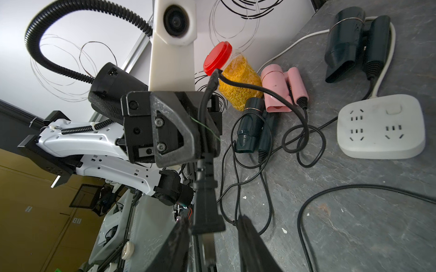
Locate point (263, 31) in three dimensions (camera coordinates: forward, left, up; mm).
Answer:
(615, -176, 384)

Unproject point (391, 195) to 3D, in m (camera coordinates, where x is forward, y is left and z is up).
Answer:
(0.235, -0.252, -0.081)

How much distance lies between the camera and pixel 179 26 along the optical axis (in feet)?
0.447

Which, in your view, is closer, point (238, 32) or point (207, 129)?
point (207, 129)

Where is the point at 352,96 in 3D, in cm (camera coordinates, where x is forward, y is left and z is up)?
(33.8, -28.5, 7.8)

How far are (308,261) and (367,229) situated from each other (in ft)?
0.321

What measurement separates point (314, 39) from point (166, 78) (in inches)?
21.76

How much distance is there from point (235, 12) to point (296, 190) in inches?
22.97

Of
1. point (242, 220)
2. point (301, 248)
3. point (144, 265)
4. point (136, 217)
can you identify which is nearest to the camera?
point (242, 220)

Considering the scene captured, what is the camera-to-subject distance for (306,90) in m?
0.427

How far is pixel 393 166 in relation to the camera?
0.815 ft

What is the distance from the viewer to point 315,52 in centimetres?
47.1

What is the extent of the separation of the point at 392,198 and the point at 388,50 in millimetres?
284

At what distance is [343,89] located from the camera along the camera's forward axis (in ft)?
1.180

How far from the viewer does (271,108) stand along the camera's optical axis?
0.429 meters

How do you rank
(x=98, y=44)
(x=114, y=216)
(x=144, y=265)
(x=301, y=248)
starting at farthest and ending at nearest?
(x=114, y=216)
(x=144, y=265)
(x=98, y=44)
(x=301, y=248)

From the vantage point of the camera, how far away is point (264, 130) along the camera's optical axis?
1.395ft

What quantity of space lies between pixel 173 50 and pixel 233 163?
399 mm

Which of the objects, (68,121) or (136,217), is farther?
(136,217)

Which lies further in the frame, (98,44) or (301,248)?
(98,44)

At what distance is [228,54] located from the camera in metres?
0.454

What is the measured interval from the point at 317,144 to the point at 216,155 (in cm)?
32.7

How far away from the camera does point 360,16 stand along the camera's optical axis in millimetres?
354
